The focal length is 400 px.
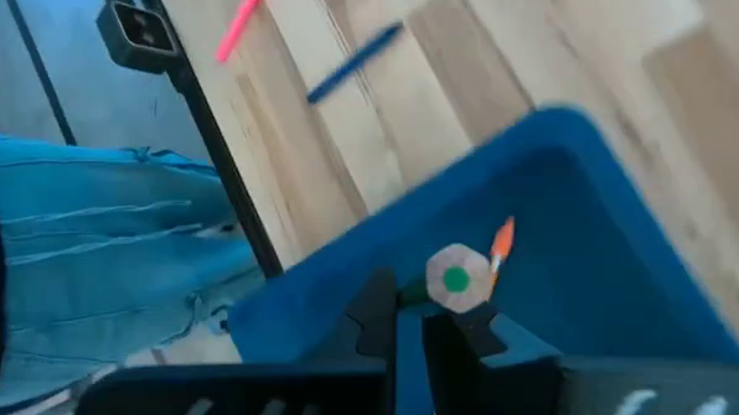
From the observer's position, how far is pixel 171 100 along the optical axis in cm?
165.3

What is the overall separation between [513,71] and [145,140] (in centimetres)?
184.5

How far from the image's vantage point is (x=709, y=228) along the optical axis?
0.208 m

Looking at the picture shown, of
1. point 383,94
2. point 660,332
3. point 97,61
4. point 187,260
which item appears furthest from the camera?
point 97,61

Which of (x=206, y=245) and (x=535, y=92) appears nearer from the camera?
(x=535, y=92)

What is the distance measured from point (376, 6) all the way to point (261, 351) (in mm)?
257

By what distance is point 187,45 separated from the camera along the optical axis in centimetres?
36.0

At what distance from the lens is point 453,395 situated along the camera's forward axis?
72 mm

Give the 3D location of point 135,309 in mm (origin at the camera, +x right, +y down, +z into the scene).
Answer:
(-340, 148, 584)

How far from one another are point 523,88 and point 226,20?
249 millimetres

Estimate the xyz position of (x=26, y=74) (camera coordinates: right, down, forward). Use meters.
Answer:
(-1.795, -0.694, 2.115)

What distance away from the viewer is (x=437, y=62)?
0.865 feet

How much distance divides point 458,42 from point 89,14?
220.9 centimetres

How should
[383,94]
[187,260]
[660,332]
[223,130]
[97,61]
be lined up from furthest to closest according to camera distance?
1. [97,61]
2. [187,260]
3. [223,130]
4. [383,94]
5. [660,332]

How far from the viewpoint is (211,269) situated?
701 mm

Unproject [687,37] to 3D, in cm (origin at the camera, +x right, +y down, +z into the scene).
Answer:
(16.4, -8.8, 20.5)

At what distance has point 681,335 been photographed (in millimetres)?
217

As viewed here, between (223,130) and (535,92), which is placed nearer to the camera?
(535,92)

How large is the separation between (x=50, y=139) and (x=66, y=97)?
0.262 m

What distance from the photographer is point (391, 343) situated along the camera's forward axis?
6.5cm

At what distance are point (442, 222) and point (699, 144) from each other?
0.145 metres

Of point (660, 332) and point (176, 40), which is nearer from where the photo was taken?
point (660, 332)

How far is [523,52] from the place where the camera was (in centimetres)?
24.0
